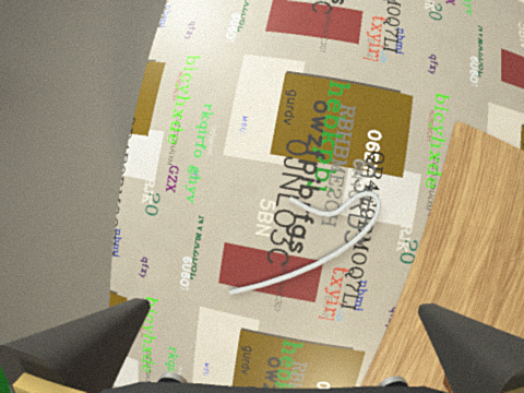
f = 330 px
Determine whether the point at column 173, row 84 is within 0.21 m of the end-effector fingertips. (yes/no)
No
Looking at this frame, should the TCP go left to align with the point at column 424, row 176? (yes/no)
No
In the direction the gripper is pointing, how far off is the point at column 424, row 176 (m)?
0.254 m
Along the approach axis only, how far from the fingertips to the point at column 180, row 75 (m)?
0.302 m
What lateral offset separates the point at column 180, row 75 from the gripper's fingertips (m)?
Left by 0.129 m
